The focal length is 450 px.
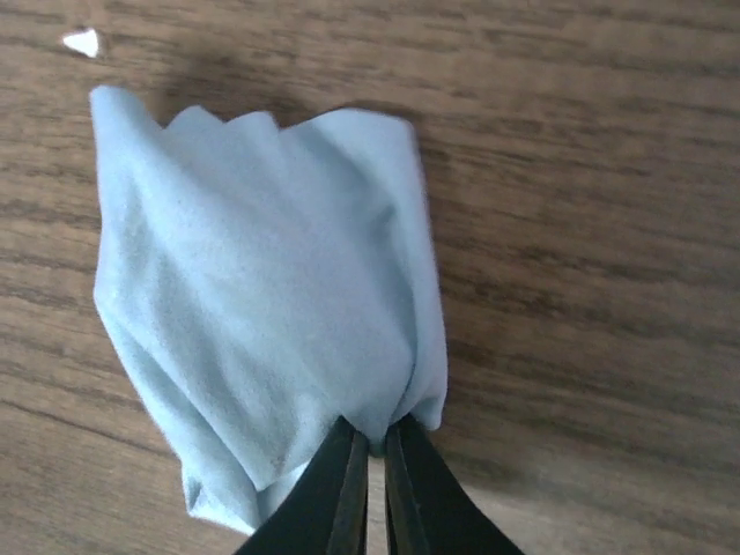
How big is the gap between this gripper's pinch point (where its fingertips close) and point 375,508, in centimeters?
2.0

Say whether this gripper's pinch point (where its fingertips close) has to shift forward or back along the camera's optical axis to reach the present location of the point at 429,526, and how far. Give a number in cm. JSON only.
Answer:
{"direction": "back", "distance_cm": 4.1}

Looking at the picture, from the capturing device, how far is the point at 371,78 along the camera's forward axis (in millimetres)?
79

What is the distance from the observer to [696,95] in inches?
2.74

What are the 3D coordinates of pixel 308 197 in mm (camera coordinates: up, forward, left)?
(15, 83, 11)

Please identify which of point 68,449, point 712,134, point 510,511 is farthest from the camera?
point 68,449

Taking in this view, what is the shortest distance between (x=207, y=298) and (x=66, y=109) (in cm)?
5.1

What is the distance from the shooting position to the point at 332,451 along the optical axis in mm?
73

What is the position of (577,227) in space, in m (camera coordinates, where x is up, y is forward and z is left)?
(0.009, 0.078, -0.037)

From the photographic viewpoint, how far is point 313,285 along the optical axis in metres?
0.084

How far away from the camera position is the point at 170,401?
3.78 inches

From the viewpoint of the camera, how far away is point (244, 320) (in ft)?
0.288

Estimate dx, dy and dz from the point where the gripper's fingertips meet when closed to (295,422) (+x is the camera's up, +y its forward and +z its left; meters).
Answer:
(0.005, -0.003, 0.016)

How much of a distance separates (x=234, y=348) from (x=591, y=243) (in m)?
0.070

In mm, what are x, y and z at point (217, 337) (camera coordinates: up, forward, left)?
(-12, 90, 30)

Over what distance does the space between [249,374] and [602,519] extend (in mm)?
78

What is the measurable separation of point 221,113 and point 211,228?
2.3cm

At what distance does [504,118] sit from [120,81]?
7.5 cm

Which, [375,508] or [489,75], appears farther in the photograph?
[375,508]

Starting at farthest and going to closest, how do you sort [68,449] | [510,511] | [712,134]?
[68,449], [510,511], [712,134]

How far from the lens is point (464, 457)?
0.095 m

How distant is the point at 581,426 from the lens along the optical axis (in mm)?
87

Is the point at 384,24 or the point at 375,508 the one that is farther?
the point at 375,508

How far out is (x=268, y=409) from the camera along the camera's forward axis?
93 millimetres

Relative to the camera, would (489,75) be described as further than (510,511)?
No

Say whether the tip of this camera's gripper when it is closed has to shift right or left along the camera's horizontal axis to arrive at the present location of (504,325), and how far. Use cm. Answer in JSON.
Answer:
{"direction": "right", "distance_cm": 2.4}

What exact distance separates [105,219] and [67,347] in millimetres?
43
